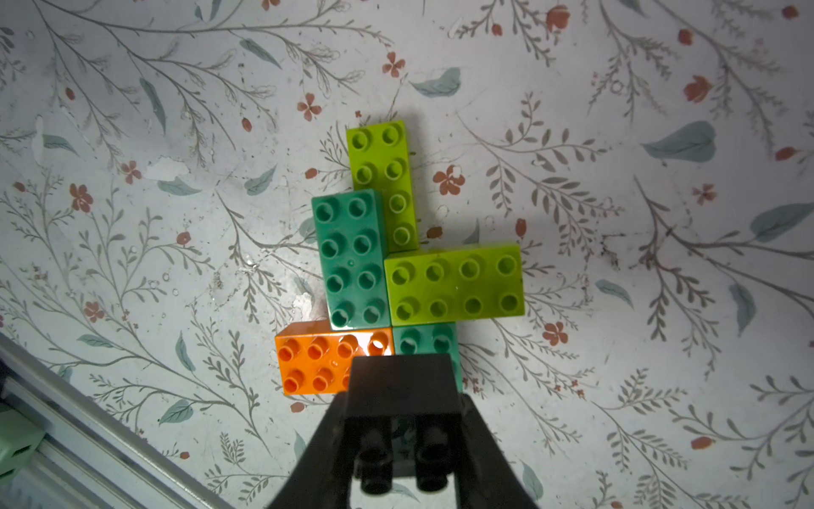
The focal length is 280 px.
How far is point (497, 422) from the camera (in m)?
0.182
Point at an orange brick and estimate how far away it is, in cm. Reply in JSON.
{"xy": [318, 352], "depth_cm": 14.8}
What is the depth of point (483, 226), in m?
0.167
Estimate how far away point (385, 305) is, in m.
0.140
